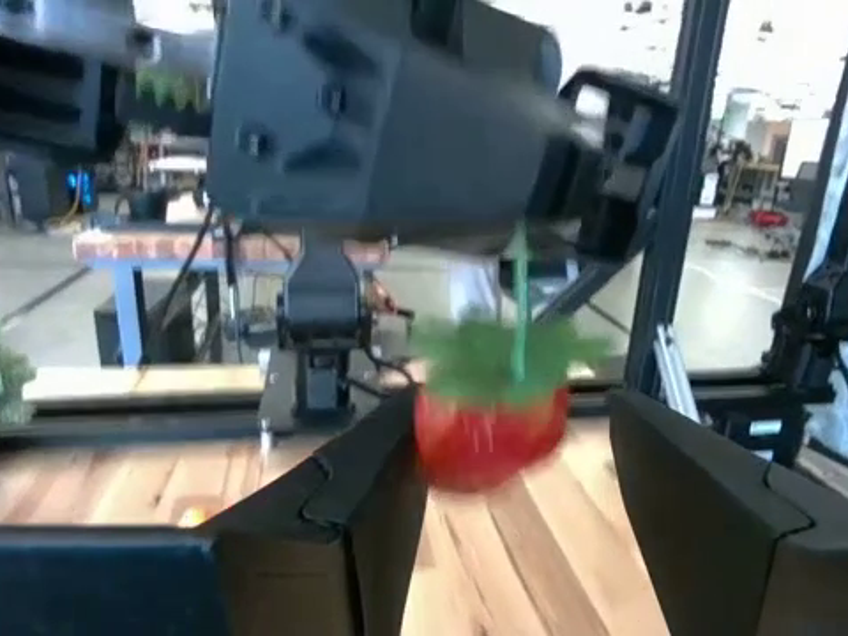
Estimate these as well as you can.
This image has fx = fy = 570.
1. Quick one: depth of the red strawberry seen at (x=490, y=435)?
around 96mm
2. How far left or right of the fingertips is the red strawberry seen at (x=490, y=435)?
left: 7mm
